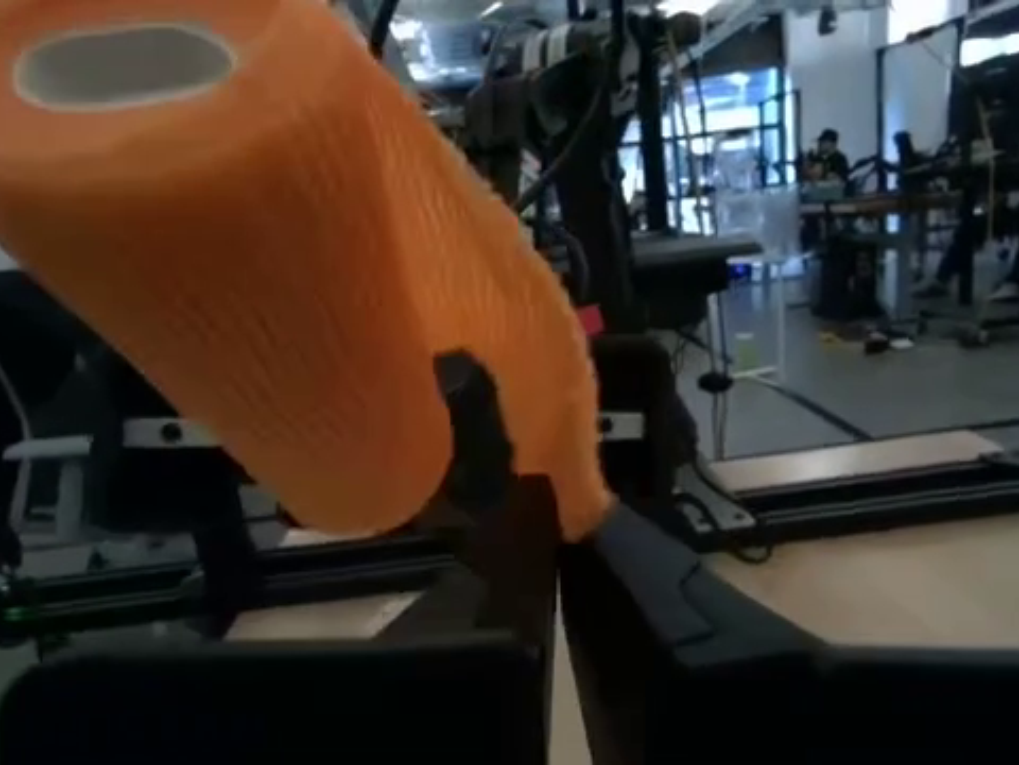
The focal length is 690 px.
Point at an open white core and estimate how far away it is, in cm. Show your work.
Location: (124, 60)
Edges: (13, 80), (228, 53)
Span in pixels = sqrt((228 - 13)**2 + (80 - 53)**2) = 217 px
True span ~ 2.3 cm
Distance = focal length * true span / span in pixels = 690 * 2.3 / 217 = 7.3 cm
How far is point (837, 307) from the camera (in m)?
4.475
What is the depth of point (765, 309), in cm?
427.6
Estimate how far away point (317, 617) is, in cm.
56.8
